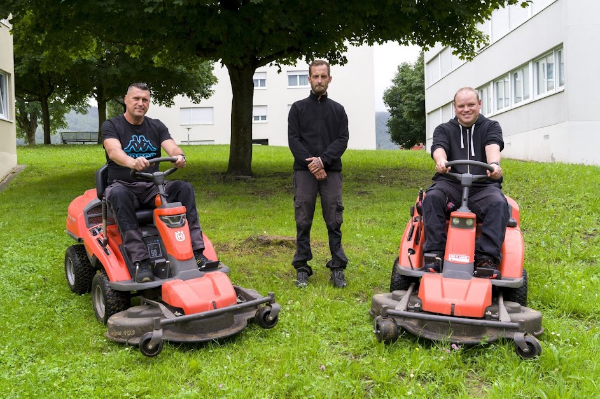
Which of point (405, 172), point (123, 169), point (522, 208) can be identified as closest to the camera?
point (123, 169)

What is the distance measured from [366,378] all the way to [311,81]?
2.89 metres

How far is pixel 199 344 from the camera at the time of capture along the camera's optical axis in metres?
4.07

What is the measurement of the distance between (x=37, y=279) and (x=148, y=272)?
204 centimetres

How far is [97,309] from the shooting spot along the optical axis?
4.64 m

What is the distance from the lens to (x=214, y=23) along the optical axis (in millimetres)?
10688

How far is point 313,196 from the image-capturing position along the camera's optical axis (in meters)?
5.47

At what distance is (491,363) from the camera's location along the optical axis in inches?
140

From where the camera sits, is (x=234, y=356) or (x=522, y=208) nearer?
(x=234, y=356)

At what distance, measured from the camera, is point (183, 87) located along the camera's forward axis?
30.4 m

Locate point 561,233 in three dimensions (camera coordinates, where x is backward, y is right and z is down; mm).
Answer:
(-7219, 3213, 418)

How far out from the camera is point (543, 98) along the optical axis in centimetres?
1759

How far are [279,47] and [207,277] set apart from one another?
8.60 m

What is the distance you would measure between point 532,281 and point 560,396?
8.09 feet

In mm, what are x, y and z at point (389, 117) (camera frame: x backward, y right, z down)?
(-59438, 9076, -8271)

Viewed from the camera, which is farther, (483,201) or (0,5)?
(0,5)

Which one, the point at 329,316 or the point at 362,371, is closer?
the point at 362,371

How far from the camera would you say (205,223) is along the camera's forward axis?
8758 millimetres

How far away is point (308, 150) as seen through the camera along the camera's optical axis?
5441mm

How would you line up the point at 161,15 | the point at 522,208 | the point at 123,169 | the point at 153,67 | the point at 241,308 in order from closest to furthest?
the point at 241,308 < the point at 123,169 < the point at 522,208 < the point at 161,15 < the point at 153,67

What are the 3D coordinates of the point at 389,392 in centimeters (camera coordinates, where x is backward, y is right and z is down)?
(-327, 50, 108)

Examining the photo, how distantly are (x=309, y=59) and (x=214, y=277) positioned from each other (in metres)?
8.88

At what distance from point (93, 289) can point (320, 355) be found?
2032mm
